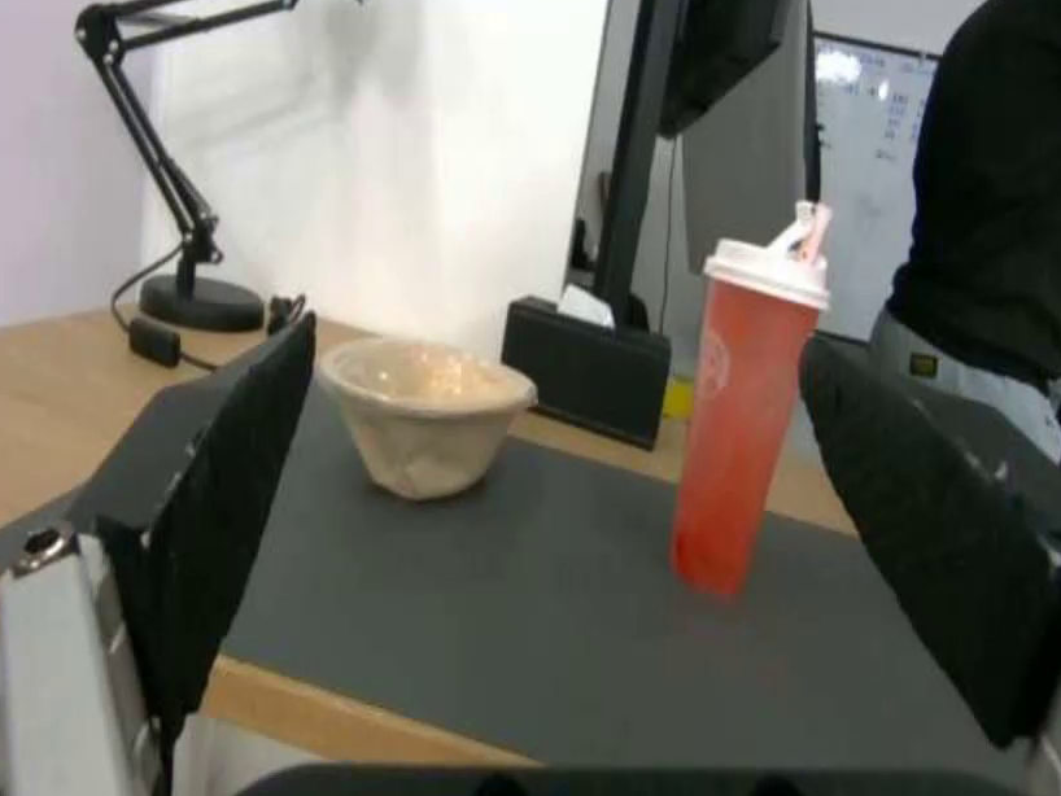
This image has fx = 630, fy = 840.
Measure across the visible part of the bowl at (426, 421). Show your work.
Physical size ~ 14.0 cm
Opposite edges: (324, 386), (499, 447)
Size in the image = sqrt((499 - 324)**2 + (447 - 386)**2) = 185 px
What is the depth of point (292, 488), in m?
0.459
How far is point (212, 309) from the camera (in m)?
0.773
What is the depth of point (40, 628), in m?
0.064
